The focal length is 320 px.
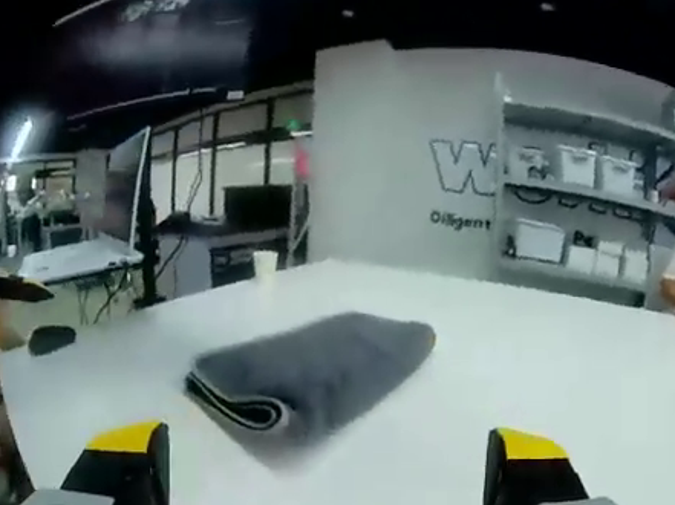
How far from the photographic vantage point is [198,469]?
217mm

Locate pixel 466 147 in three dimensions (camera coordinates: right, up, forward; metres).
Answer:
(1.113, 0.922, 2.552)

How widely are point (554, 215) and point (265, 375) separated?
2741mm

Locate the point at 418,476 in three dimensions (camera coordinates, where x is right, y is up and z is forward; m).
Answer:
(0.075, -0.194, 0.228)

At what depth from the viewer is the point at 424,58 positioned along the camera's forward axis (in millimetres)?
2562

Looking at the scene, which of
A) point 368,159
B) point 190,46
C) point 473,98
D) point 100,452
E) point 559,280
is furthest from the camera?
point 368,159

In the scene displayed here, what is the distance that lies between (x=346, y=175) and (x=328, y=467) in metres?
2.931

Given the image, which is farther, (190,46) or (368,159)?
(368,159)

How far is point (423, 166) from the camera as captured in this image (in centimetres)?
273.2

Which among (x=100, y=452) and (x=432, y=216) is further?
(x=432, y=216)

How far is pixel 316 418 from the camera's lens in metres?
0.271

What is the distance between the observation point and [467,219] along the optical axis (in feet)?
8.570

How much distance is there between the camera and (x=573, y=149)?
1.606 metres

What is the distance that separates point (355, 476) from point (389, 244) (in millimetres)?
2762

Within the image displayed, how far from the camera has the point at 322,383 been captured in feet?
1.090

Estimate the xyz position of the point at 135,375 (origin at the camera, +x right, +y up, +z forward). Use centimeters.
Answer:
(-27.3, -16.2, 35.2)

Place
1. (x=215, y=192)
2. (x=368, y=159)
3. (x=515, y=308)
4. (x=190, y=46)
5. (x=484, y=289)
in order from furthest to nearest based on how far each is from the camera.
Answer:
(x=215, y=192), (x=368, y=159), (x=484, y=289), (x=515, y=308), (x=190, y=46)

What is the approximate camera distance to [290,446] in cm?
26.5

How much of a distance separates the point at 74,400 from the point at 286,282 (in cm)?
69.0

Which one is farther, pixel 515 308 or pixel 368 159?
pixel 368 159

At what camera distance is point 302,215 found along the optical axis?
2.945 metres

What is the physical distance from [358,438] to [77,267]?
55.4 cm

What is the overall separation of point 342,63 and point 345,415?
3.307 metres
